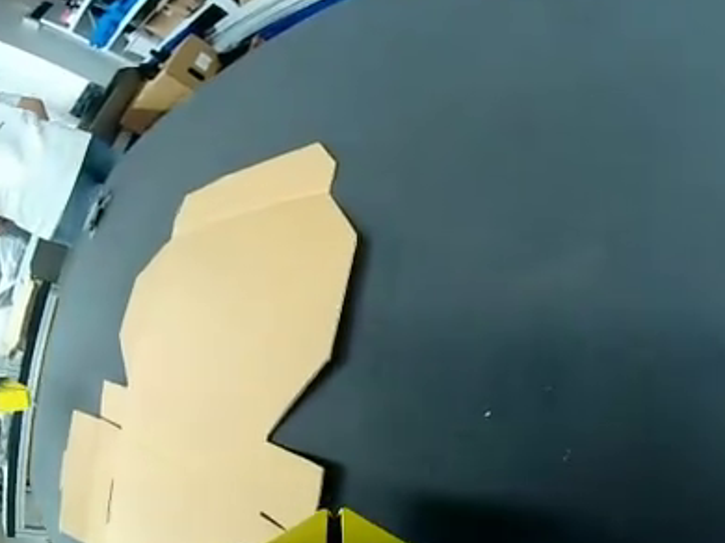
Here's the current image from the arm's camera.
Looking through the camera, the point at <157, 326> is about 0.291 meters away.
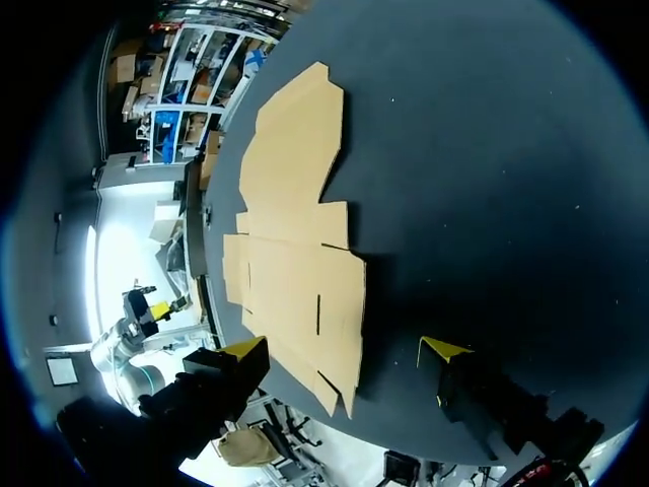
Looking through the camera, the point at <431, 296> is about 0.122 meters away.
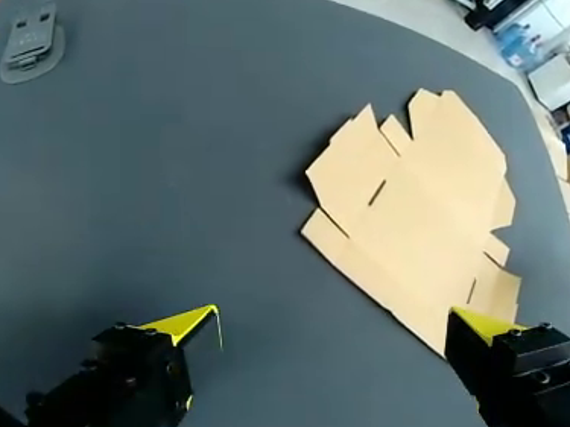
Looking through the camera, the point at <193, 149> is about 0.281 meters away.
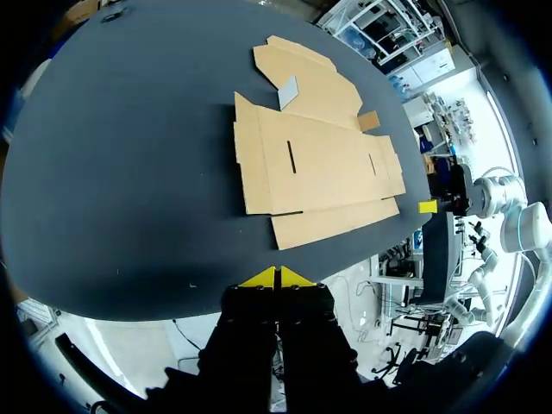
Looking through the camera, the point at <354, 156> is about 0.283 meters away.
